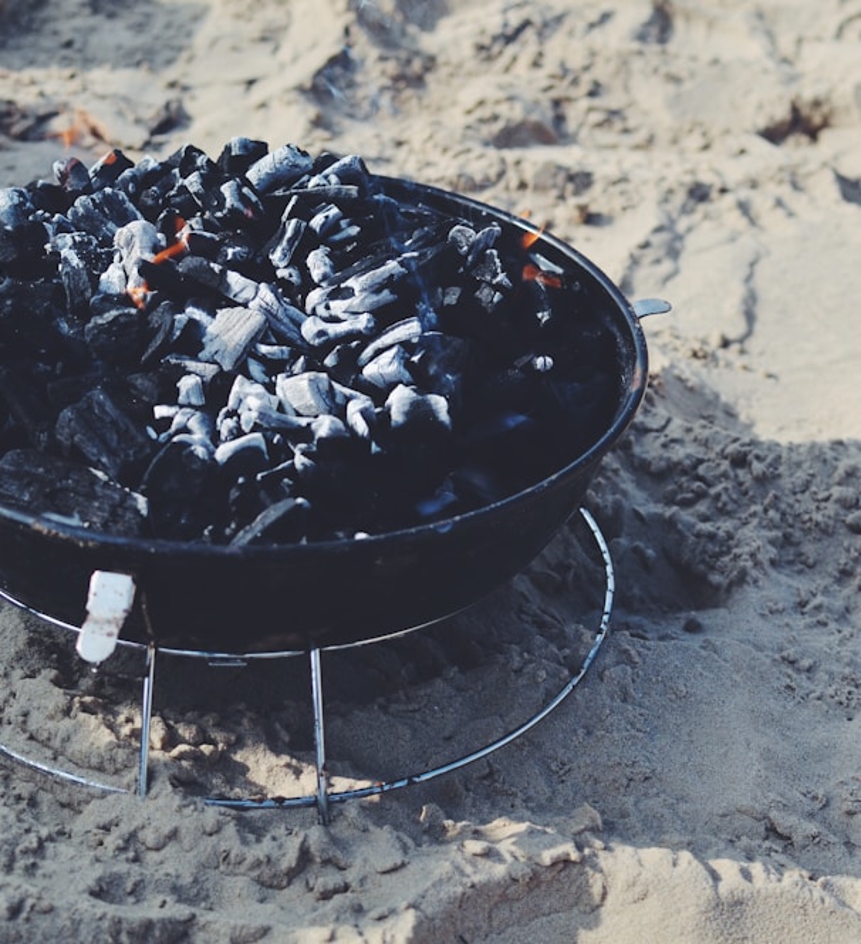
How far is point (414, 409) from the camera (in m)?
2.049
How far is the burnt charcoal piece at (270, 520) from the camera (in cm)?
184.2
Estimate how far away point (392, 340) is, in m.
2.213
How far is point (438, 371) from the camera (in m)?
2.174
